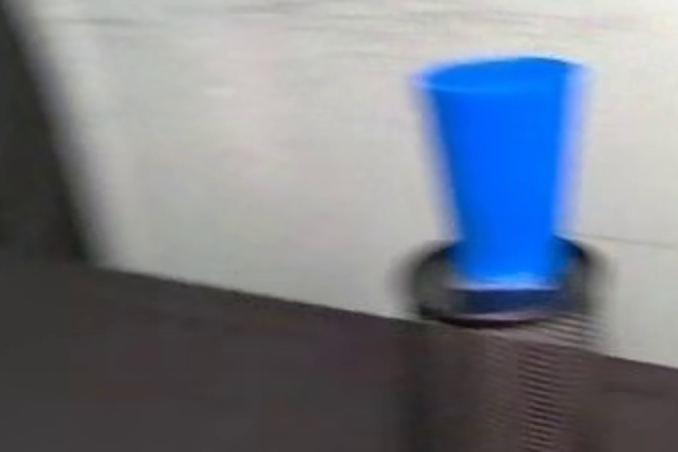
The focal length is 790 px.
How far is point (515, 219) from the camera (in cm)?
30.5
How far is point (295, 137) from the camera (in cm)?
83.2
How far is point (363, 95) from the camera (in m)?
0.768
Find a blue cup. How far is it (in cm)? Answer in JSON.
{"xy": [501, 111], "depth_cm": 28.2}
